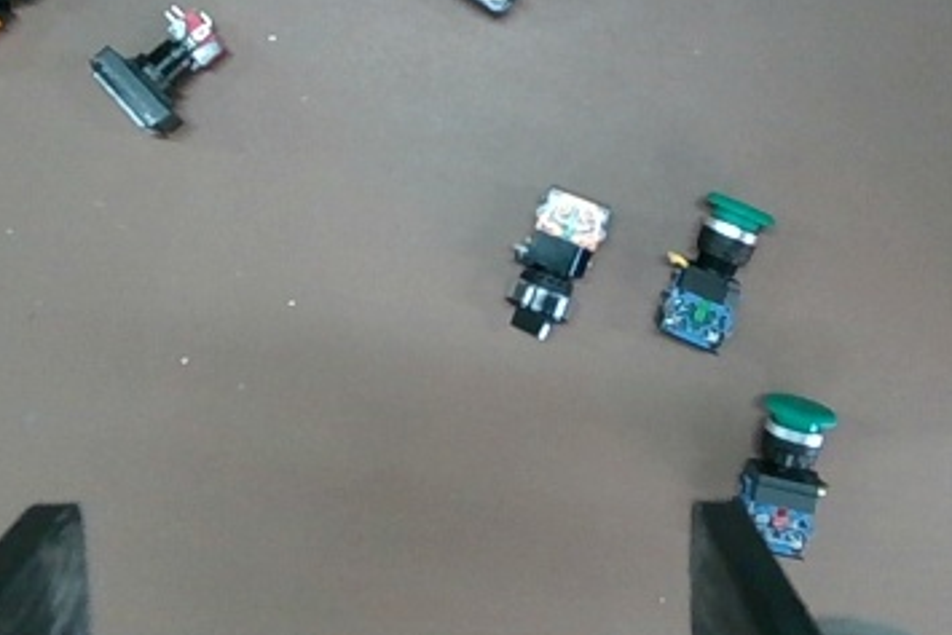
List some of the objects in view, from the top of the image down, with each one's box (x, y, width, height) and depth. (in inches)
1. green push button switch: [705, 190, 70, 43], 21.0 in
2. green push button switch: [762, 394, 75, 40], 20.8 in

